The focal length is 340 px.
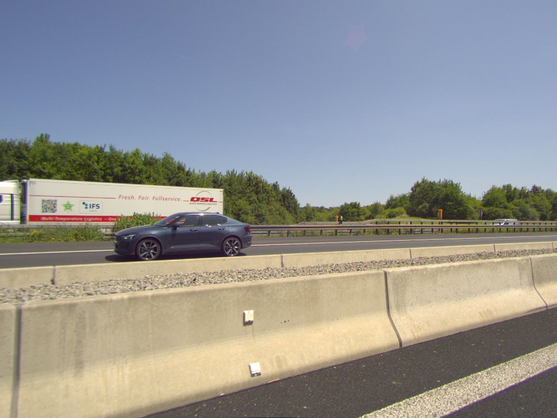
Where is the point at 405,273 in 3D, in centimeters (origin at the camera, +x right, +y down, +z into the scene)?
(158, 77, 428)

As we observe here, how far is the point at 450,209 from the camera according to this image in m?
68.8

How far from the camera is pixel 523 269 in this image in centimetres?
580

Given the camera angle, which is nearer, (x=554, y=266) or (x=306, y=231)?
(x=554, y=266)

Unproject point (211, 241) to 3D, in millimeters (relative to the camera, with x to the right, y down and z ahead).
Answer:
(-2237, 1061, 11431)

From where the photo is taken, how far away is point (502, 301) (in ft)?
17.1

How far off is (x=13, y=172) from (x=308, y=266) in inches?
1915

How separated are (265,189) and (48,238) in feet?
189

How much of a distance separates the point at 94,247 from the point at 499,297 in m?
12.6

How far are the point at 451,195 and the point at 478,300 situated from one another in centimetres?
7320

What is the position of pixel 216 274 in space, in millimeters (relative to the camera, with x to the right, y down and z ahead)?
(-911, 919, 4977)

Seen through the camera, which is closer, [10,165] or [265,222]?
[265,222]

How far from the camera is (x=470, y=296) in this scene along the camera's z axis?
16.1 feet

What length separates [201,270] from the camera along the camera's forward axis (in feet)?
17.6

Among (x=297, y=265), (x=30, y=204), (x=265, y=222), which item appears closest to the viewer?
(x=297, y=265)

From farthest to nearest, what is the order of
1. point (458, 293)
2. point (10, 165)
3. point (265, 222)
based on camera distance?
point (10, 165) → point (265, 222) → point (458, 293)

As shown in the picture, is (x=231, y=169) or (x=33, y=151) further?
(x=231, y=169)

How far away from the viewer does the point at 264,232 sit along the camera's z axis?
12.4 metres

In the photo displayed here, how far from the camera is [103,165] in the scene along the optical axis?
48621mm

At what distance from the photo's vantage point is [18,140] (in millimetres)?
42270

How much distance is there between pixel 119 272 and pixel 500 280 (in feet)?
18.9

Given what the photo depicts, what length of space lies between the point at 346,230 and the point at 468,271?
73.4 ft

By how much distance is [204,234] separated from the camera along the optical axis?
37.0 ft
